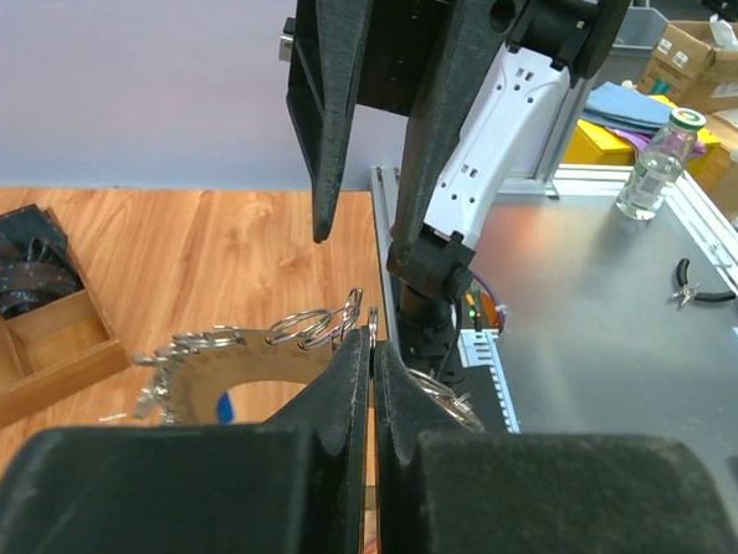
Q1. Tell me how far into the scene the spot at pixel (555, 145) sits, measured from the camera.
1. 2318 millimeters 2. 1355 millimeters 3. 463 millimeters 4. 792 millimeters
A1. 4

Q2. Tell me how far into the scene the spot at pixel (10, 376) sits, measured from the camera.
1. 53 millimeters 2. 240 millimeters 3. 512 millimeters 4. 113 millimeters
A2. 3

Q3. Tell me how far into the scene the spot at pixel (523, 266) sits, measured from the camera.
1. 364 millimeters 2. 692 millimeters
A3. 2

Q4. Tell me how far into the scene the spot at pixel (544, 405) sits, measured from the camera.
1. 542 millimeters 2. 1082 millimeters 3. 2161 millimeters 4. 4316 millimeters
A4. 1

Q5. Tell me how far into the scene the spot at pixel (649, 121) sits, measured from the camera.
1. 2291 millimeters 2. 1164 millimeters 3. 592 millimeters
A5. 2

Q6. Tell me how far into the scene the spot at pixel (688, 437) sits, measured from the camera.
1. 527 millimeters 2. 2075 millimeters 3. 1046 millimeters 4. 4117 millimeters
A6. 1

